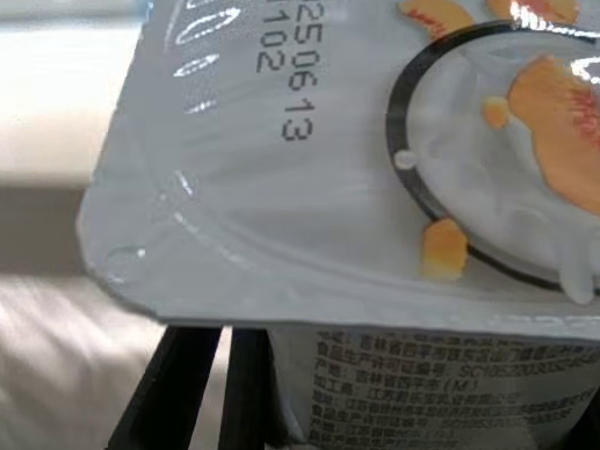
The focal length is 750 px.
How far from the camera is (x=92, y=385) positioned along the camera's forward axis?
0.870 metres

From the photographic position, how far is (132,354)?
2.790ft

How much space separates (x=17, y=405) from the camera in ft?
2.928

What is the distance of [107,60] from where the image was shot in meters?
0.719

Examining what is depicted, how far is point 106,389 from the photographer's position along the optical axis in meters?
0.866

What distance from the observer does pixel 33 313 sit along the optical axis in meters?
0.907

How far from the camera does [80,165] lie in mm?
560
